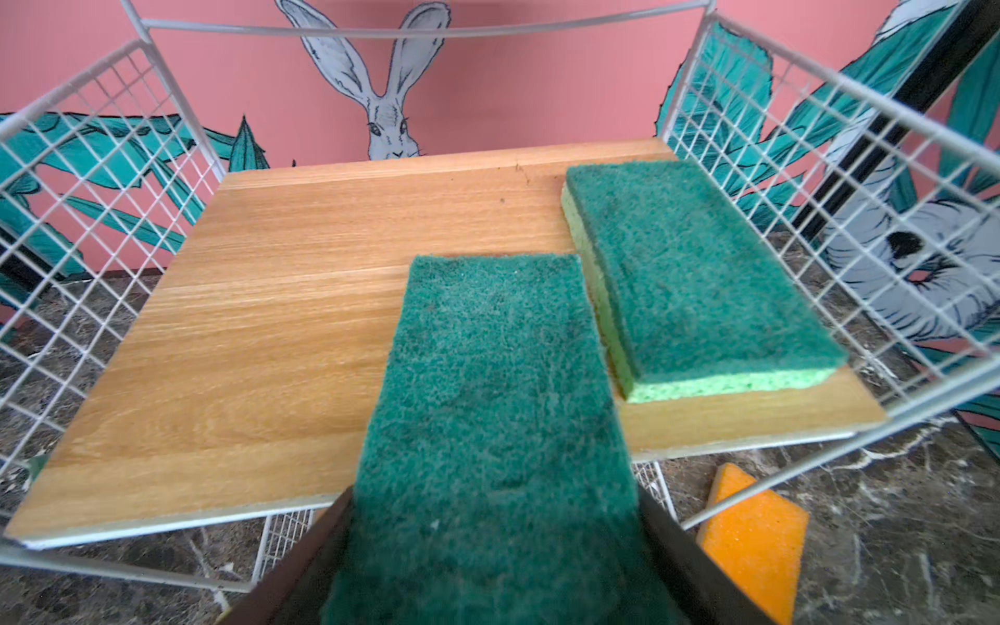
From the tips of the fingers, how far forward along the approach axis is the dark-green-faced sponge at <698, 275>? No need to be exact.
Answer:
Approximately 6 centimetres
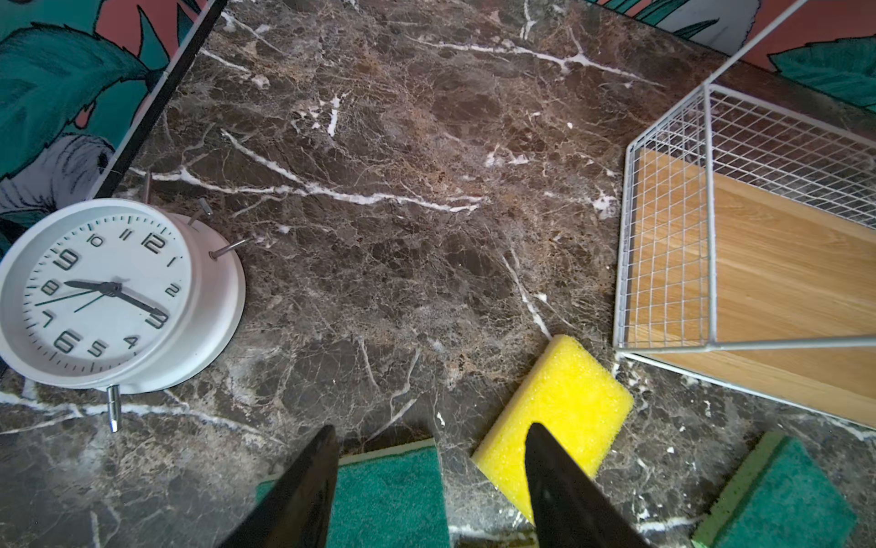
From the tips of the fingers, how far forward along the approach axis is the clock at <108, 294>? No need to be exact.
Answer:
Approximately 9 centimetres
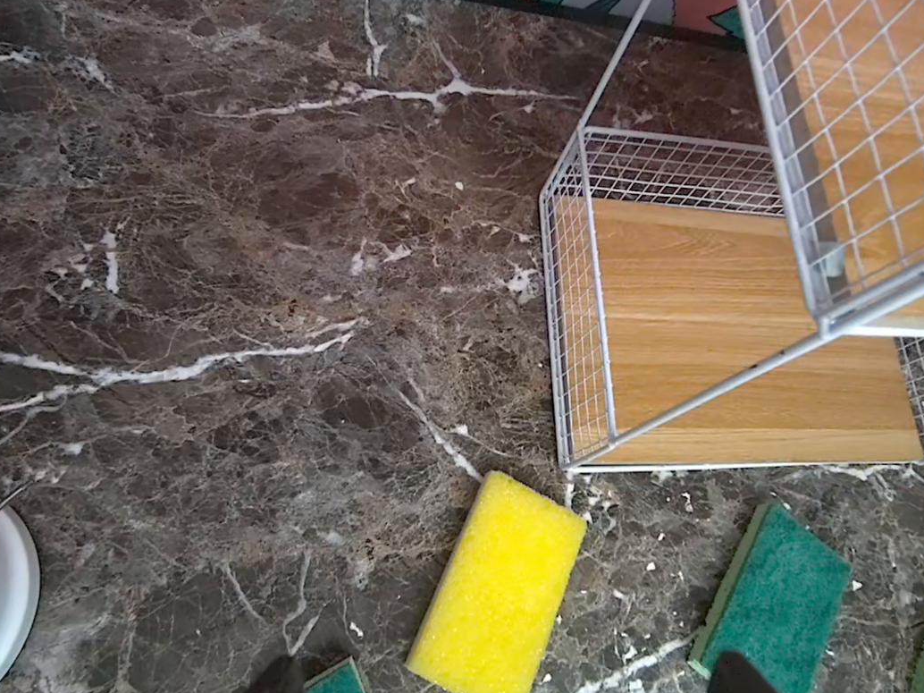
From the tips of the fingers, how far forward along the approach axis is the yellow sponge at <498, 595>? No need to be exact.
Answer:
Approximately 19 centimetres
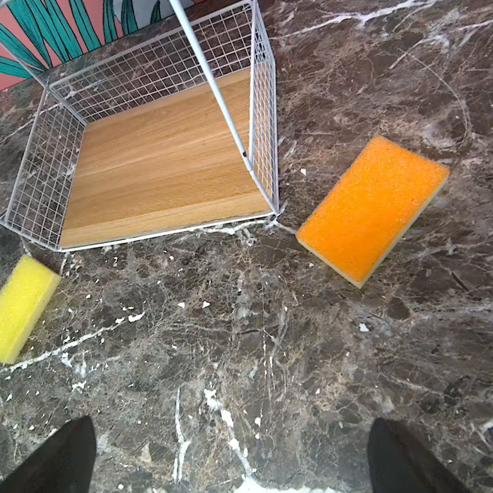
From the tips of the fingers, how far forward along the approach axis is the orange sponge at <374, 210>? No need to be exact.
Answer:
Approximately 21 centimetres
